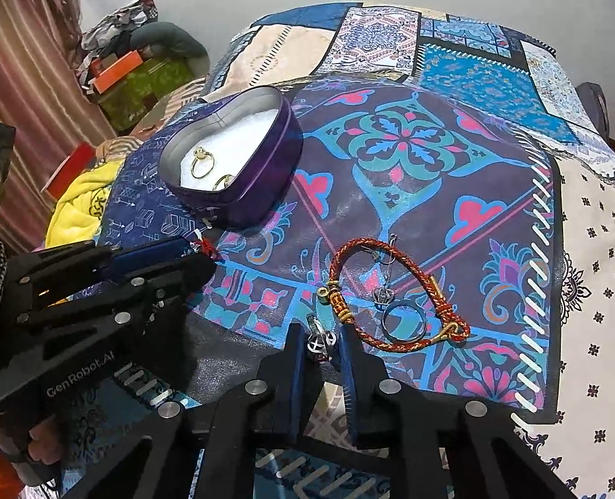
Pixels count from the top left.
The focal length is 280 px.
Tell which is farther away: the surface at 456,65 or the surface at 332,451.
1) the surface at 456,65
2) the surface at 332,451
1
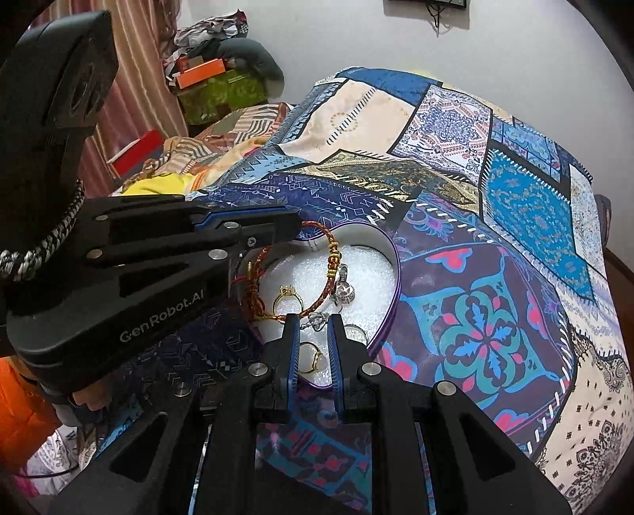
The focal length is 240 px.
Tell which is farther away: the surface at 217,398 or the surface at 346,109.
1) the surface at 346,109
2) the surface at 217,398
1
